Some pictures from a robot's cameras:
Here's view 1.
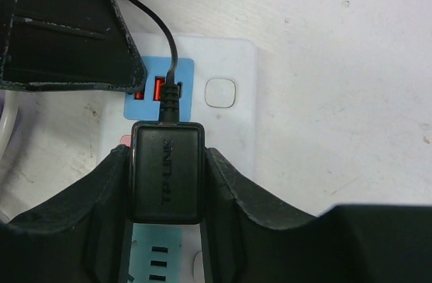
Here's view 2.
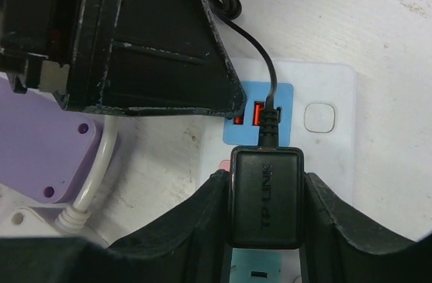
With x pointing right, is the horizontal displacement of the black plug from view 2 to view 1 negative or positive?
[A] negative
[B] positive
A
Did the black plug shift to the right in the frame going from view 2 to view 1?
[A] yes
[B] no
B
